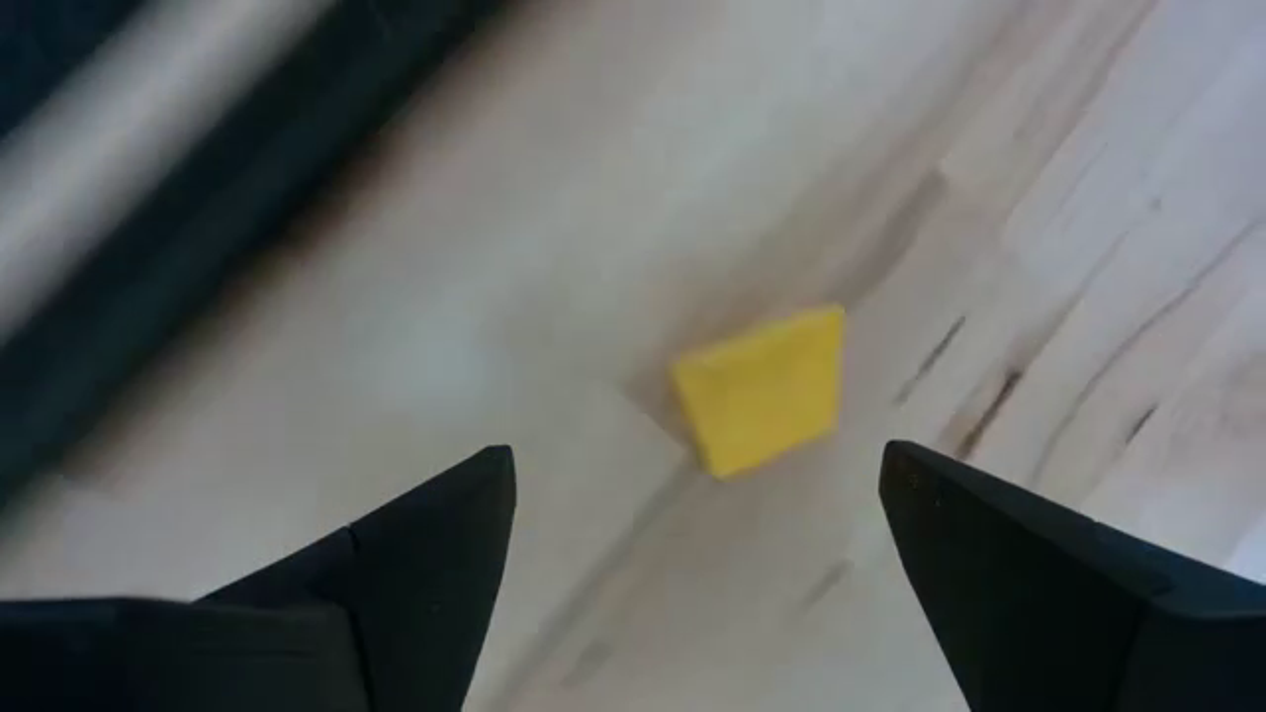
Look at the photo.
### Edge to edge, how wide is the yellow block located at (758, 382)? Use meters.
0.033 m wide.

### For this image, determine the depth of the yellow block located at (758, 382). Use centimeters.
13.0 cm.

